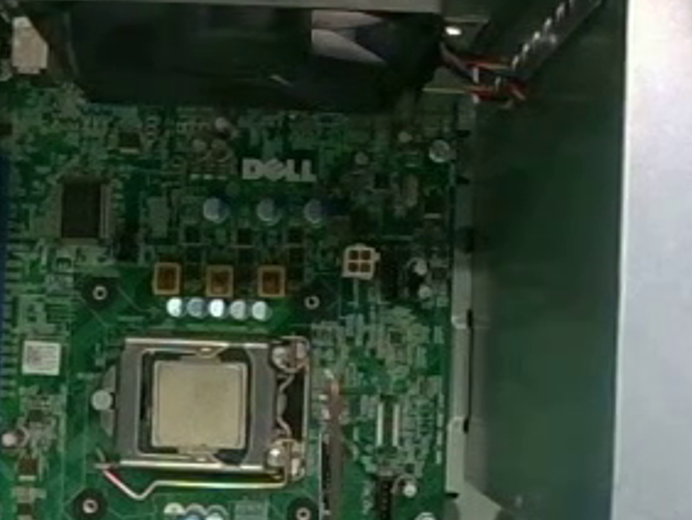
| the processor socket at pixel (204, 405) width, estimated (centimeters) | 5 |
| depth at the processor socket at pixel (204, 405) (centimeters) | 34 |
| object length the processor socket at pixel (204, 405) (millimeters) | 67 |
